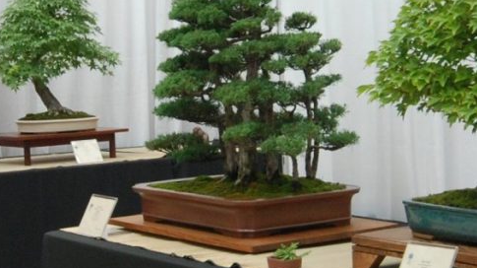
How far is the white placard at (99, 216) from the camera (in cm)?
224.2
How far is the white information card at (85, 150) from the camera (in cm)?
383.2
